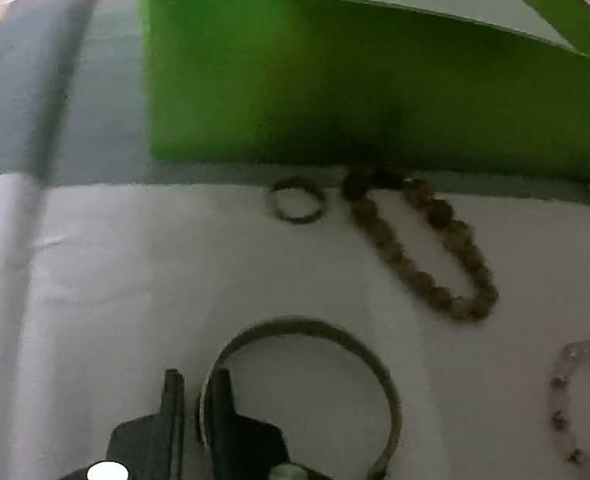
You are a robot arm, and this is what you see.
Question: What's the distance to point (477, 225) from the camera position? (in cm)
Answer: 19.5 centimetres

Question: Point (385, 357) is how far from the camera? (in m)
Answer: 0.148 metres

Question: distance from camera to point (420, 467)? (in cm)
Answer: 12.7 centimetres

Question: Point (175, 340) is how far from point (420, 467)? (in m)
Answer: 0.084 metres

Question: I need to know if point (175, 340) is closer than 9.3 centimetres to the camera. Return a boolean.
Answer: False

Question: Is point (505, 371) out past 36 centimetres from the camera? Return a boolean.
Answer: False

